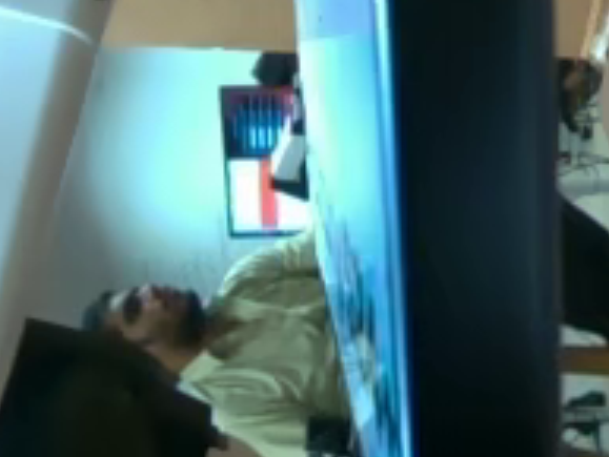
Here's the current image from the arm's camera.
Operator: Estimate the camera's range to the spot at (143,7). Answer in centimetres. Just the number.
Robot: 90.9
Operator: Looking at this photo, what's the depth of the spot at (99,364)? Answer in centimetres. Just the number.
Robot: 38.9
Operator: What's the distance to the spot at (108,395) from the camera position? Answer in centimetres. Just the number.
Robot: 38.3
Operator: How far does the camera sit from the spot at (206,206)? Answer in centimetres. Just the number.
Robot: 405.4
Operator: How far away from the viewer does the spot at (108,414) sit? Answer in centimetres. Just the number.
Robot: 37.7
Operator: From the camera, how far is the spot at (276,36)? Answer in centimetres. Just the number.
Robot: 91.3
